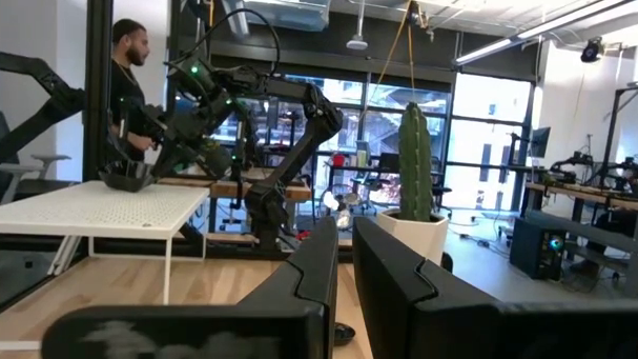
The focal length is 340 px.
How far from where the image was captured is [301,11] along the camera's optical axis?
403.6cm

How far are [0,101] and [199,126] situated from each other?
3419 millimetres

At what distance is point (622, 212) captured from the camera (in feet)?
9.292

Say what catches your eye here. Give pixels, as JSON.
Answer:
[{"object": "person", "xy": [126, 74]}]

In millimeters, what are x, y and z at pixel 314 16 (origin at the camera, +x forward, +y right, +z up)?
(4122, -51, 1974)

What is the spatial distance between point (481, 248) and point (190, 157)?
399.2 cm

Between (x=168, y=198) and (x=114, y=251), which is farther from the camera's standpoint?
(x=114, y=251)

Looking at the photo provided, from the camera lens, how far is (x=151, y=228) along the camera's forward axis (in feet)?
1.334

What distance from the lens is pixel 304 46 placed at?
4518 millimetres

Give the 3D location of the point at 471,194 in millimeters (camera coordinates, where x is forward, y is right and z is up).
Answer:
(4930, 2195, -211)

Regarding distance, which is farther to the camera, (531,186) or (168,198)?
(531,186)

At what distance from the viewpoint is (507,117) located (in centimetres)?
482.7

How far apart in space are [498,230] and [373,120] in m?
2.140

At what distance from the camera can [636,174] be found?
9.754ft

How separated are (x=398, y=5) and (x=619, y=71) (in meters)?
2.646

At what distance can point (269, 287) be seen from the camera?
0.063 metres

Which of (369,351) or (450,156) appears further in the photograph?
(450,156)

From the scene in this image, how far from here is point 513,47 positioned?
4.707 m
